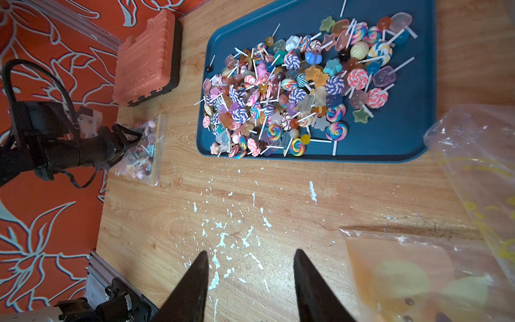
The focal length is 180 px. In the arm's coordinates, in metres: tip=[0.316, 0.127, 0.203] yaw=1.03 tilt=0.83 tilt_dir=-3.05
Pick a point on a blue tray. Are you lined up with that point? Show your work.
Blue tray: at (387, 140)
Where the gripper would land if it went straight down: (326, 218)
Gap right in the image ≈ 0.077 m
Gap up in the image ≈ 0.094 m
Image right, in the arm's axes = (cos(yaw), sin(yaw)) = (cos(1.03), sin(1.03)) = (0.515, 0.857)
Image up, in the arm's axes = (-sin(yaw), cos(yaw)) = (-0.857, 0.515)
Move = gap right * image right + gap up * image up = 0.077 * (0.515, 0.857) + 0.094 * (-0.857, 0.515) = (-0.041, 0.114) m
New position = tip + move = (0.316, 0.127) + (-0.041, 0.114) = (0.275, 0.241) m
Distance to move = sqrt((-0.041)^2 + 0.114^2) = 0.121 m
Lined up (within 0.02 m)? 0.121 >= 0.02, so no
